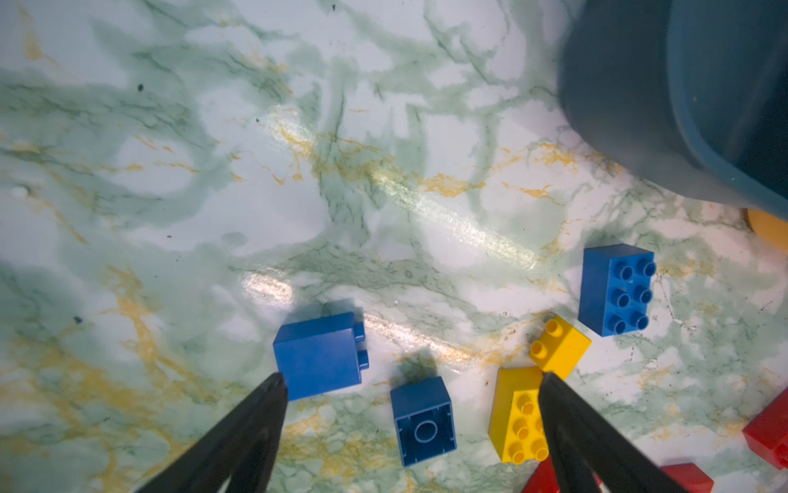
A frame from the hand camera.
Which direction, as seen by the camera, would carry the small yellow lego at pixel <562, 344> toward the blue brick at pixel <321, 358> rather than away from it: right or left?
Left.
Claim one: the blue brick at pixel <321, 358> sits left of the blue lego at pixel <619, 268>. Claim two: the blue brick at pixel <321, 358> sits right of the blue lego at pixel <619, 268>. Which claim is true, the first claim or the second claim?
The first claim.
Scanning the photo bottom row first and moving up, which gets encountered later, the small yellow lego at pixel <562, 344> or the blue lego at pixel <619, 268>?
The blue lego.
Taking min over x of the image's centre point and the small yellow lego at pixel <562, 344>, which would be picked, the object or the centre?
The centre.
